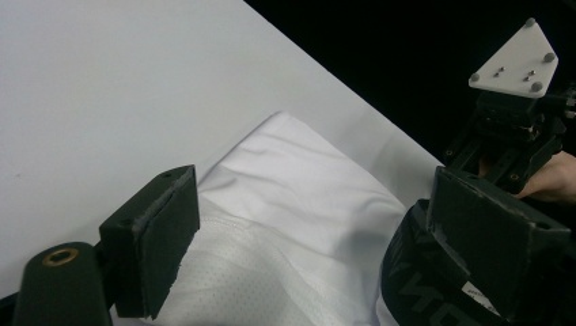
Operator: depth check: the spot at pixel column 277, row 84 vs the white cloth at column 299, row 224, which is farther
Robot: The farther one is the spot at pixel column 277, row 84.
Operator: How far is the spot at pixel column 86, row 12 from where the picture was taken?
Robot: Roughly 24.4 cm.
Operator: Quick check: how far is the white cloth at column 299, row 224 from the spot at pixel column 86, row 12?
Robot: Estimated: 24.7 cm.
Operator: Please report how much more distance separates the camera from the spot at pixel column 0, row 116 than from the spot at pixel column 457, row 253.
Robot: Roughly 6.6 cm.
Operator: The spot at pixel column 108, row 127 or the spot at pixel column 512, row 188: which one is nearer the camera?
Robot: That would be the spot at pixel column 108, row 127.
